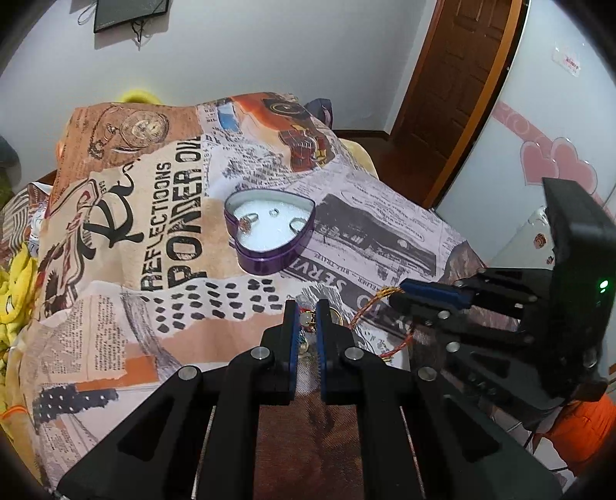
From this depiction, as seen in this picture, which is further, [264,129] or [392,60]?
[392,60]

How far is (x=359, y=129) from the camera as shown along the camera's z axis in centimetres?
189.4

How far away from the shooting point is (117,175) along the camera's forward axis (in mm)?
323

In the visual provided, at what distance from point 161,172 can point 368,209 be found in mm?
299

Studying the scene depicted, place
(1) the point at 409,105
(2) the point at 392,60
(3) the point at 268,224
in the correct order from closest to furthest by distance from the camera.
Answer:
(3) the point at 268,224
(2) the point at 392,60
(1) the point at 409,105

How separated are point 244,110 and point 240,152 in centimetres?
34.8

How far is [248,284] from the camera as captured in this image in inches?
8.62

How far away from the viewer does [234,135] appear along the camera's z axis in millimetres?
499

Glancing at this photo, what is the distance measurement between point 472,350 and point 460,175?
1234 millimetres

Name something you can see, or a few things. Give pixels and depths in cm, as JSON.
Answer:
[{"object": "purple heart-shaped tin", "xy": [269, 239], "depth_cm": 23.1}, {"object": "newspaper-print cloth", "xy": [154, 269], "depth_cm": 19.4}]

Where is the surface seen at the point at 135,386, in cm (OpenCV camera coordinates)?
(-11.5, 9.2, 10.4)

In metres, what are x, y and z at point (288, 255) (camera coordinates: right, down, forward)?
(-0.020, 0.007, 0.228)

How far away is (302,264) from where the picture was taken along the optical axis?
24.0 centimetres

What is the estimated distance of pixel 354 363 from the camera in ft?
0.24

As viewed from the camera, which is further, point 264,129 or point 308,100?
point 308,100

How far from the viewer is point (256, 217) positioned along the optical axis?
24.8 centimetres

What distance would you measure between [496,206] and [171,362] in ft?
4.19

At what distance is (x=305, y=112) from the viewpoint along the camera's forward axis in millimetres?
644
